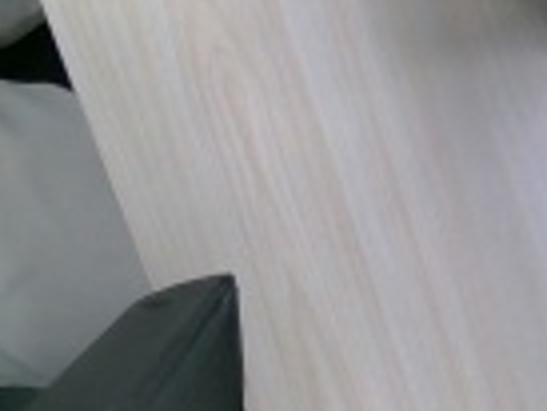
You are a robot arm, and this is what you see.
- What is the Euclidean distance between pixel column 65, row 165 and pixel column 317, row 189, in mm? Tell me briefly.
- I'd say 184 millimeters.
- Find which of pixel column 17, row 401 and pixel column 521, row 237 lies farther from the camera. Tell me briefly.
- It's pixel column 17, row 401.
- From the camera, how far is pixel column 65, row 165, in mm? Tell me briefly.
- It's about 555 millimeters away.
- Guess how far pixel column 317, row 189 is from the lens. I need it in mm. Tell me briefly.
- It's roughly 439 millimeters from the lens.
